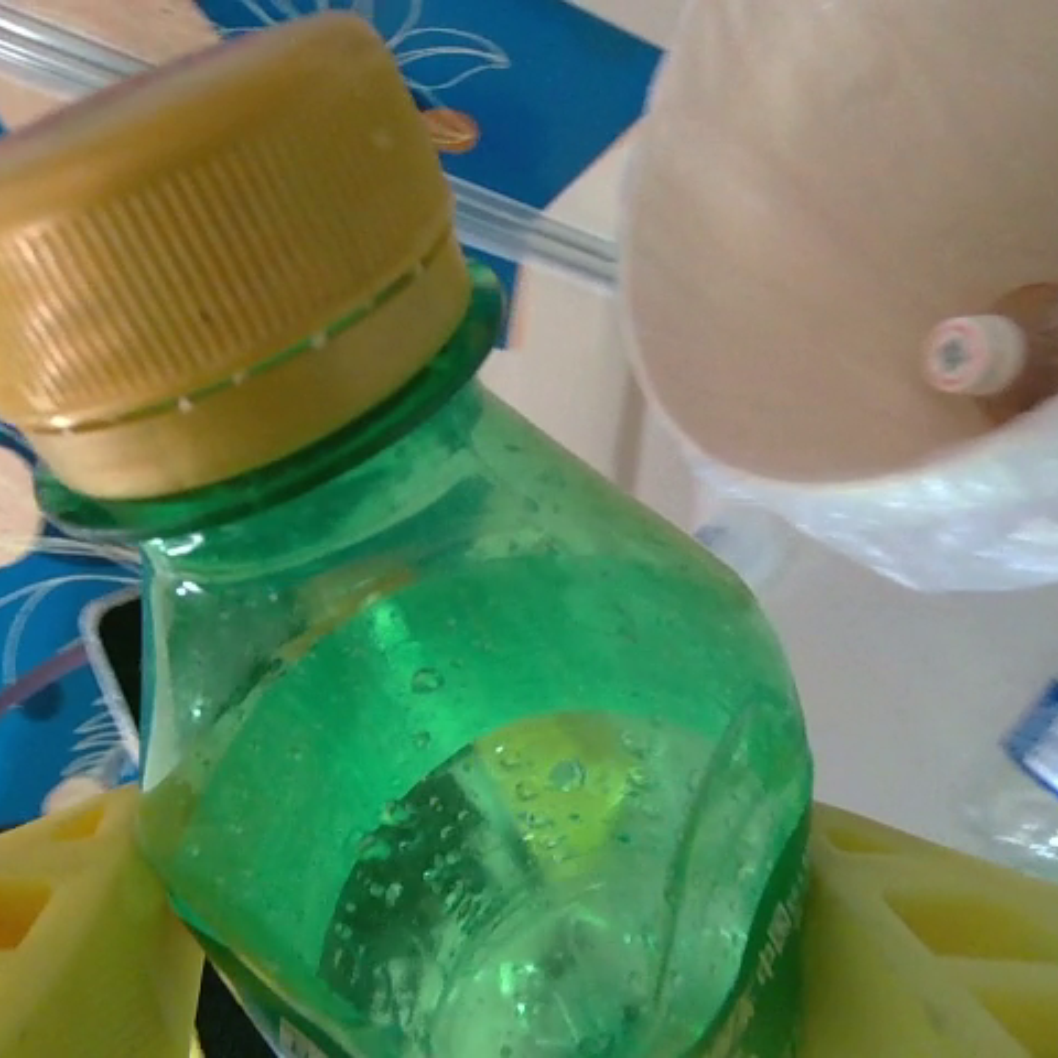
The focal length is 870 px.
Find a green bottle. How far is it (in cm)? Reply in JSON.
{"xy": [477, 799], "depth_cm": 6.4}
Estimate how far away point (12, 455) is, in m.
0.70
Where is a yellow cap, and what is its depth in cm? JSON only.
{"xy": [188, 274], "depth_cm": 5.5}
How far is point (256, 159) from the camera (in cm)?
5.5
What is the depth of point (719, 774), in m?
0.07
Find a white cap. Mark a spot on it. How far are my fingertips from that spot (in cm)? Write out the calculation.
Where the fingertips would meet: at (482, 838), depth ≈ 9.4 cm
White cap: at (975, 353), depth ≈ 32.7 cm
Ahead = object depth - fingertip depth = 32.7 - 9.4 = 23.3 cm
Right of the fingertips ≈ 19.1 cm
Down from the fingertips ≈ -10.0 cm
Straight-line distance = sqrt(ahead^2 + right^2 + down^2) = sqrt(23.3^2 + 19.1^2 + (-10.0)^2) = 31.7 cm
